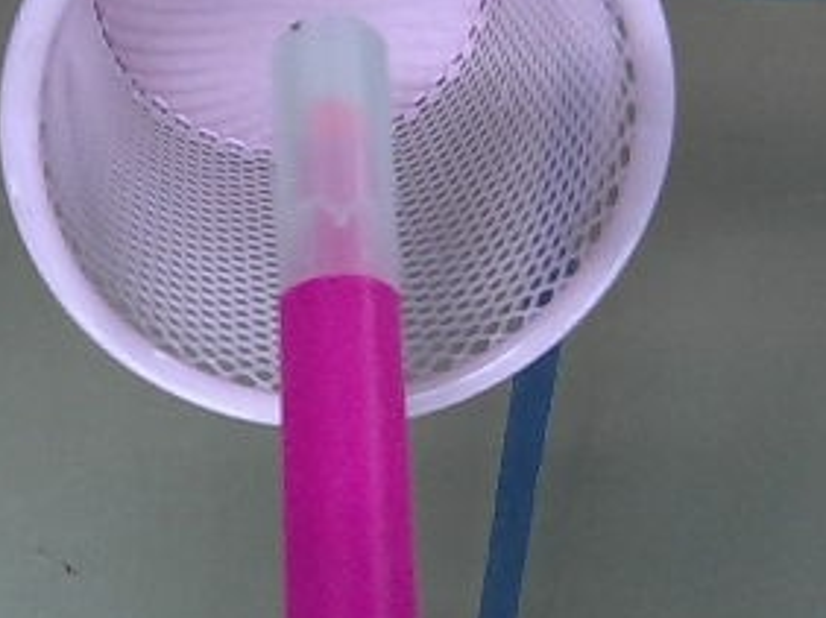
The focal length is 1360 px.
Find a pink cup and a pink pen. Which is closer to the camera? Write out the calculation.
Pink cup: pixel (560, 183), depth: about 21.1 cm
Pink pen: pixel (347, 449), depth: about 15.9 cm
Compare the depths: 15.9 < 21.1
Answer: pink pen
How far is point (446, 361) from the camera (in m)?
0.205
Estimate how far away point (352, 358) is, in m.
0.164
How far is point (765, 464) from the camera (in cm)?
33.2
